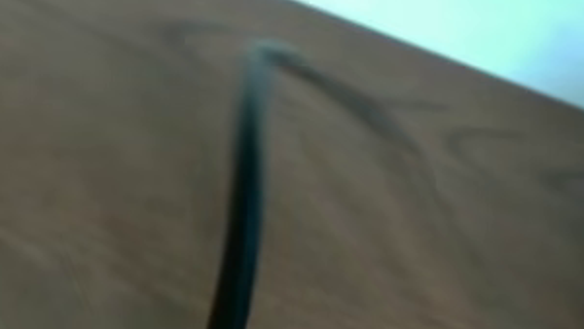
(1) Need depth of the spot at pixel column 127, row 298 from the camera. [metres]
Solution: Depth: 0.452 m.
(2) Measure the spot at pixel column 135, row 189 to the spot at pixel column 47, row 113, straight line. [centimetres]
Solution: Straight line: 9.9 cm.
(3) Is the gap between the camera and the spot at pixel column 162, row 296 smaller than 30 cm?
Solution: No
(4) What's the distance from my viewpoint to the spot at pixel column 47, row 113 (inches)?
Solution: Looks like 19.7 in.
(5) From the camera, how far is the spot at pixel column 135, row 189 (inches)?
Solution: Maybe 19.5 in.
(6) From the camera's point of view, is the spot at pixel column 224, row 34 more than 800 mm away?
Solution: No
